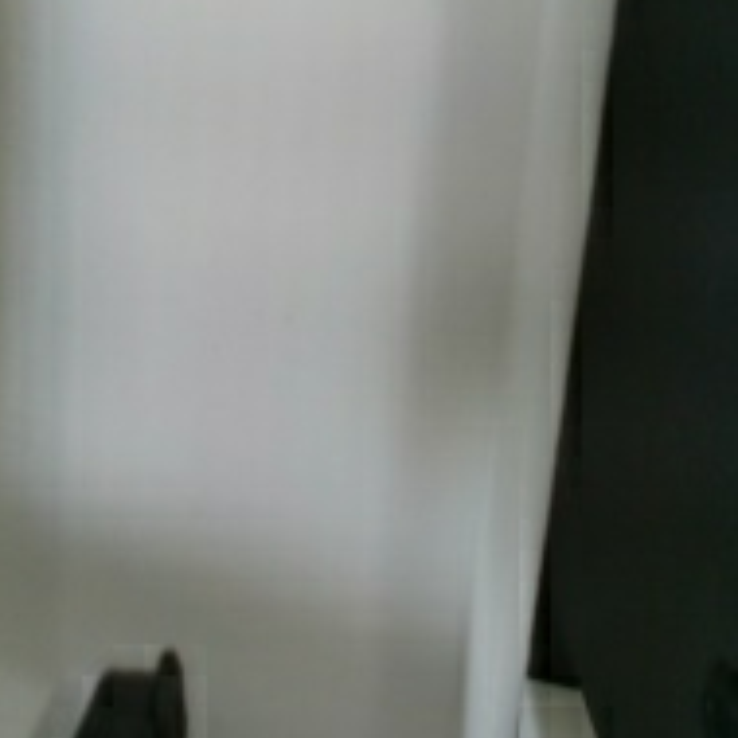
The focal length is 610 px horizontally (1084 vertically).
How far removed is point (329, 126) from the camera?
20.0 cm

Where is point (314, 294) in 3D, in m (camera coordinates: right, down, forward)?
(-0.018, -0.014, 0.206)

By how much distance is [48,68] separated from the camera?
203 millimetres

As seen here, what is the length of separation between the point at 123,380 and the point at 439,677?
123 mm

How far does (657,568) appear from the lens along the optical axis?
8.31 inches

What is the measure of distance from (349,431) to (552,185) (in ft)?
0.27

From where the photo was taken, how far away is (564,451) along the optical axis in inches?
8.20

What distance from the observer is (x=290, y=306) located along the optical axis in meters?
0.21

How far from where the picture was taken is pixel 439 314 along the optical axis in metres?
0.20

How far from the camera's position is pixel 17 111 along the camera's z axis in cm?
20.5

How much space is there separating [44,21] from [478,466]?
0.529 ft

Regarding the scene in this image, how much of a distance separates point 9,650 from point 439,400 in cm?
16.0

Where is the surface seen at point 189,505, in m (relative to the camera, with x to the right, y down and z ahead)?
(-0.062, 0.027, 0.216)

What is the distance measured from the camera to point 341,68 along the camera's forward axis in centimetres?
19.8

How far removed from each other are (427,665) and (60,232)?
0.487 ft

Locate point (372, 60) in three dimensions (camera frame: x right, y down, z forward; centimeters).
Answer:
(0.1, -5.5, 19.7)

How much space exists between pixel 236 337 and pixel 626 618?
146mm

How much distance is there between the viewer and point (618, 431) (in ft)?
0.68
